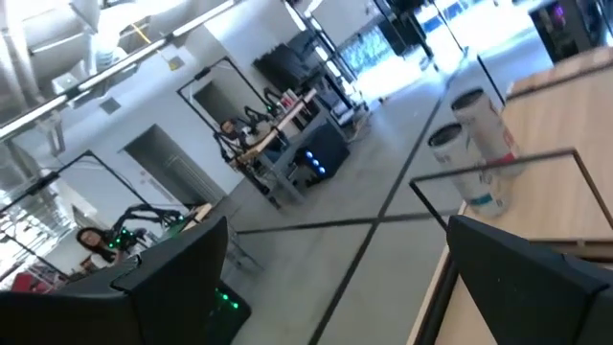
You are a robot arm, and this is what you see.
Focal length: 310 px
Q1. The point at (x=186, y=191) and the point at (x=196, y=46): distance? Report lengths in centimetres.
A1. 214.0cm

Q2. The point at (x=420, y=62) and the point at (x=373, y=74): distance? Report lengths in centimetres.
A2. 59.1cm

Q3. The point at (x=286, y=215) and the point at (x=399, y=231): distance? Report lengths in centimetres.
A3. 181.7cm

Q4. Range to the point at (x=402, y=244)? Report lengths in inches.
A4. 76.1in

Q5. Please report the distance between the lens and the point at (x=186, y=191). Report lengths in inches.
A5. 174.7in

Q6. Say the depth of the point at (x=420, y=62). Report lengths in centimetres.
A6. 385.0cm

